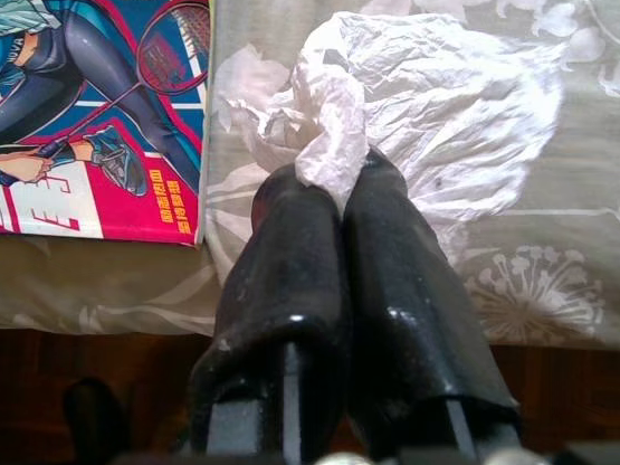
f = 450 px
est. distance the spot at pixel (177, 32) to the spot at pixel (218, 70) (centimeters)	3
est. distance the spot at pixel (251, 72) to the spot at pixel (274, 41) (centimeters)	2
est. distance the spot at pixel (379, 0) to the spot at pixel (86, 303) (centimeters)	25
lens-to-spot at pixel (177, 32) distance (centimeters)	23
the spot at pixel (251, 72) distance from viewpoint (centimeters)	24
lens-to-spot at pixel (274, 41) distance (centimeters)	25
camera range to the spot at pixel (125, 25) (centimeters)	23
